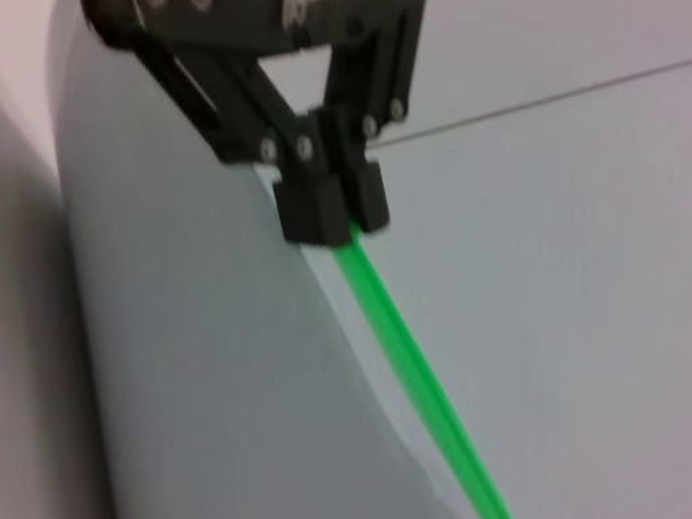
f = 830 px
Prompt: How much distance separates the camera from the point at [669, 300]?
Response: 43.8 centimeters

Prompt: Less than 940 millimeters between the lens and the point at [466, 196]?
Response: yes

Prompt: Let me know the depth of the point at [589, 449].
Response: 40.2 centimeters

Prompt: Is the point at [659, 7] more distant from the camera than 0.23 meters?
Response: yes

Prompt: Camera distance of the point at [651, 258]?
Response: 45.3 centimeters

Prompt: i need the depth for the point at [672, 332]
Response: 42.9 centimeters

